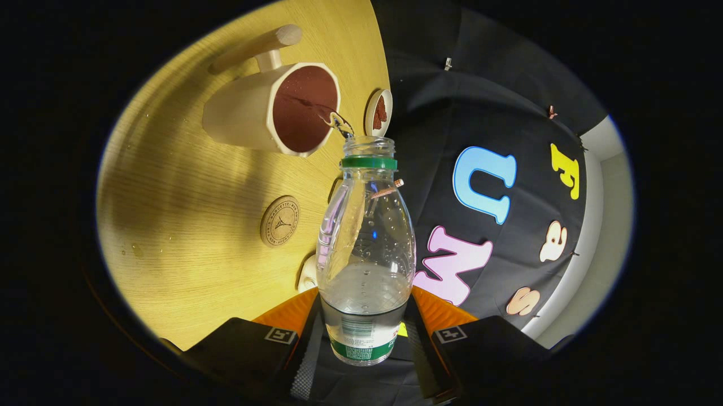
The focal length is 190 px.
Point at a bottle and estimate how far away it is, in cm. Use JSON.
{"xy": [365, 246], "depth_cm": 9.2}
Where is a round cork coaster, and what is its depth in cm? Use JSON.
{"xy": [279, 220], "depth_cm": 26.6}
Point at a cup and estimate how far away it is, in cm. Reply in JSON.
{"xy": [255, 119], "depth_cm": 8.5}
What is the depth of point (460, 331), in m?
0.062
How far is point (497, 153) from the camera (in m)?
0.618
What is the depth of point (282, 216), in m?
0.272
